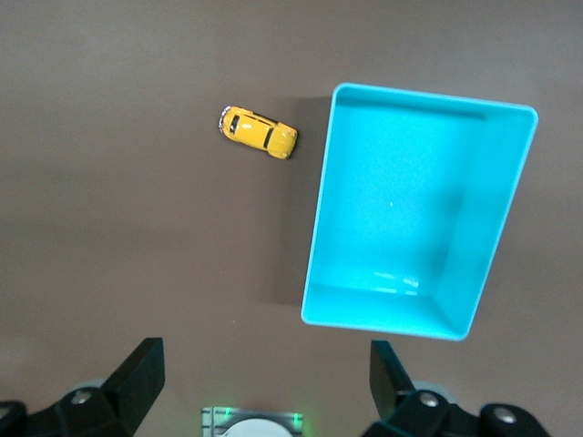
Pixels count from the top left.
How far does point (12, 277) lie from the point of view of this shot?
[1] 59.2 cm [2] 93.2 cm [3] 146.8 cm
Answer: [1]
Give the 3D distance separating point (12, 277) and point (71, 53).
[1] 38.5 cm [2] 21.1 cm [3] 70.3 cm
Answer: [1]
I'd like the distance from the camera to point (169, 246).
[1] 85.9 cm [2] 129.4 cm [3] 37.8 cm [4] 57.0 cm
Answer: [4]
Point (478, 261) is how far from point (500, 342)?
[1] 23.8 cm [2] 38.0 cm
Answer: [1]
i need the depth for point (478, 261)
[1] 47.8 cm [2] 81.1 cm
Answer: [1]
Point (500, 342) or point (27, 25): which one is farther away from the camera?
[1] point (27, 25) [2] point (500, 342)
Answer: [2]
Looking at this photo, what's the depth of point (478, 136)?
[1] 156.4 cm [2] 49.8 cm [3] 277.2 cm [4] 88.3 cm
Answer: [2]
